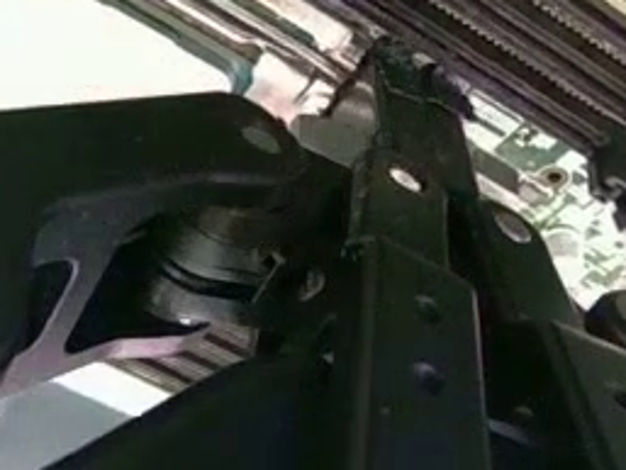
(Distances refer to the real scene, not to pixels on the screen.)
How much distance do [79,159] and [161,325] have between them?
0.025 meters

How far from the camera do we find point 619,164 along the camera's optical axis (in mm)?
162

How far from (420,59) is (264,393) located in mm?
89

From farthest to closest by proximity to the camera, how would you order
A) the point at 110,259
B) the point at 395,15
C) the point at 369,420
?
the point at 395,15
the point at 110,259
the point at 369,420

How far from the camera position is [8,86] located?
0.174 m

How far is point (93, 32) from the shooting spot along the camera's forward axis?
16.1cm

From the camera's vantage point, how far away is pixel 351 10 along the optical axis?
0.157 meters

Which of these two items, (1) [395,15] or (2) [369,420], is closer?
(2) [369,420]

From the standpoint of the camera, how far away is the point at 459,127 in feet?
0.473

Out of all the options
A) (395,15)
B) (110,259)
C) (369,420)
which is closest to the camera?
(369,420)

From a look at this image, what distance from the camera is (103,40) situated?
0.162m

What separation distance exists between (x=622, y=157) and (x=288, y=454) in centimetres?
10.4

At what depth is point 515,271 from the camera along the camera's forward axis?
4.46 inches

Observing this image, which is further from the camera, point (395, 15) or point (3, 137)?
point (395, 15)

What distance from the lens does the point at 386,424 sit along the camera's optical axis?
0.245 ft

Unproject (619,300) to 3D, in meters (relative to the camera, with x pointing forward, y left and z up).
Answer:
(0.116, -0.037, -0.008)

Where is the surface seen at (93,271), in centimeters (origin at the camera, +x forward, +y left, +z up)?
(9.7, 2.2, -0.3)

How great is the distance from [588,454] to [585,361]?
0.041ft

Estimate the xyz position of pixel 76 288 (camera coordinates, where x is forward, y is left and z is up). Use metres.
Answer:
(0.100, 0.024, -0.005)

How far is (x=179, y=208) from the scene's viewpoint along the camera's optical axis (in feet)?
0.332

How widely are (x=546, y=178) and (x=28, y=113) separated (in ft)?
0.367
